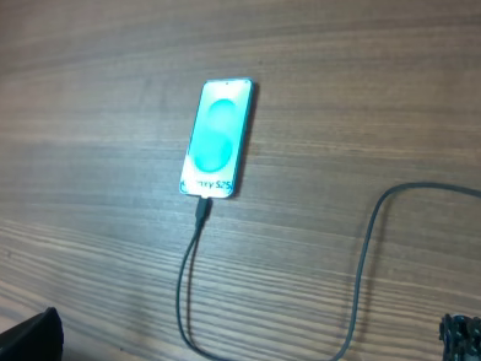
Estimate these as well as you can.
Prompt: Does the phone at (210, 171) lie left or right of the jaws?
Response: Left.

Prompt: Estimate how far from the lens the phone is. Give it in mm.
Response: 455 mm.

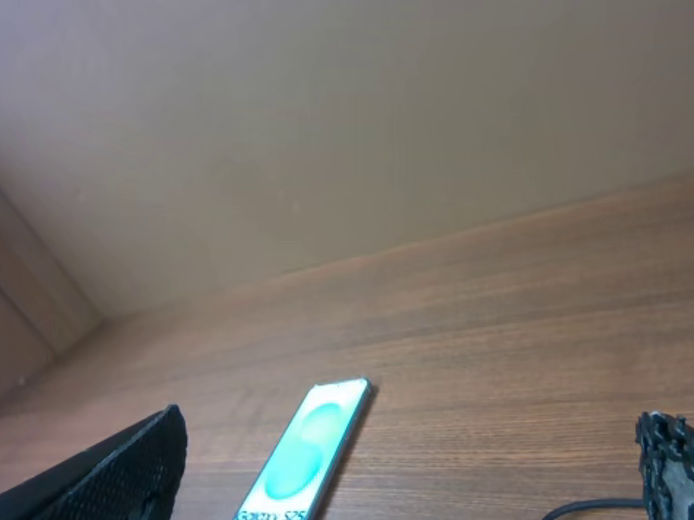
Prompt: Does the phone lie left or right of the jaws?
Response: Left.

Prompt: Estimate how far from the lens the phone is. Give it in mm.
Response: 346 mm.

